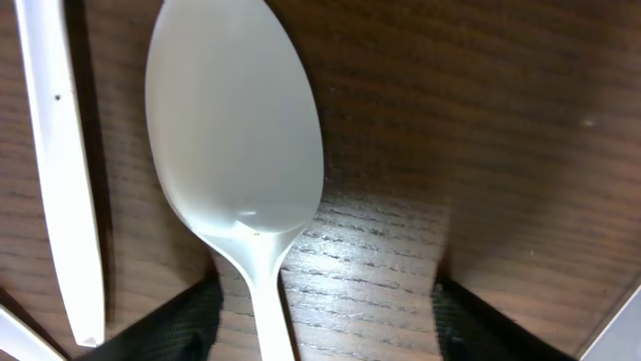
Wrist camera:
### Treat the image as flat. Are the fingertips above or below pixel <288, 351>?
above

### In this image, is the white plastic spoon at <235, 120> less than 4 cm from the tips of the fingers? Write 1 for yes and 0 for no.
0

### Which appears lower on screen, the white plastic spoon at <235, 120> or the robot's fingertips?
the robot's fingertips

